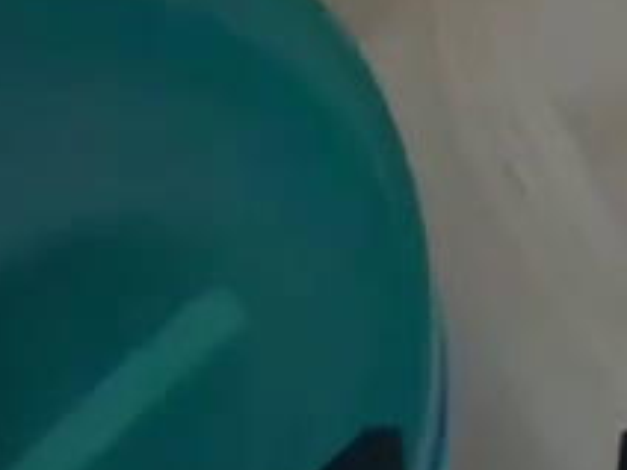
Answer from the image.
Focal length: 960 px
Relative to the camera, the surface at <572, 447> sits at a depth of 0.217 m.
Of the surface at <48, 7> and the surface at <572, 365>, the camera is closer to the surface at <48, 7>.
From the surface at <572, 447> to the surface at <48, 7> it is 0.146 m.
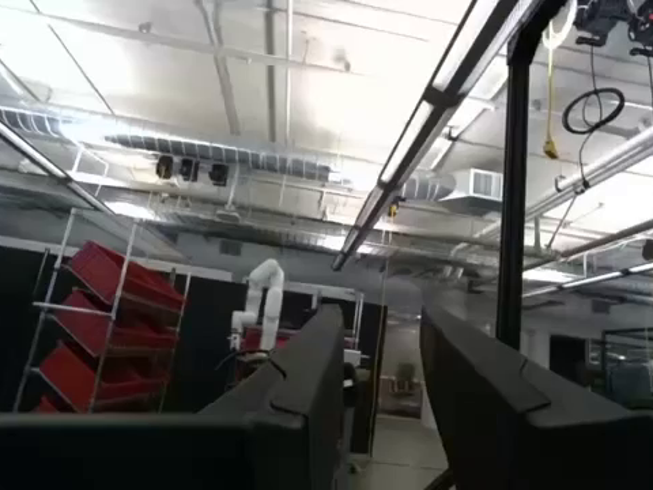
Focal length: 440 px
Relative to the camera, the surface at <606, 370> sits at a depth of 4.077 m.
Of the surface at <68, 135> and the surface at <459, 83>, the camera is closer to the surface at <459, 83>.
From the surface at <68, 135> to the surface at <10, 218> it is 1.871 m.
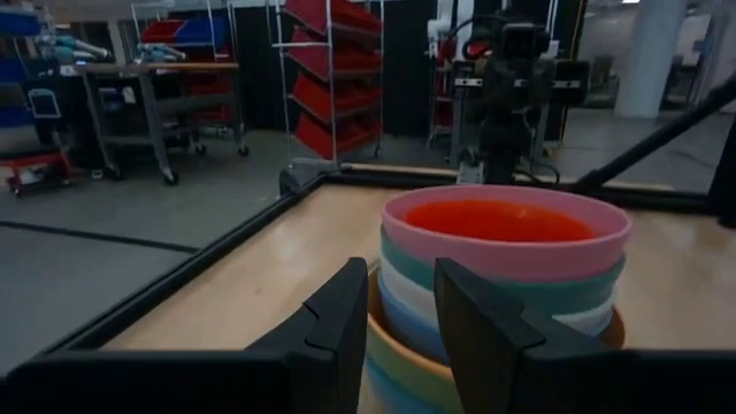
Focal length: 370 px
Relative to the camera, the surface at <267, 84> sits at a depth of 4.375 m.
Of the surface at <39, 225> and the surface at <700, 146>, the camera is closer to the surface at <39, 225>.
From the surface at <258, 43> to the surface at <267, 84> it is 0.456 m.
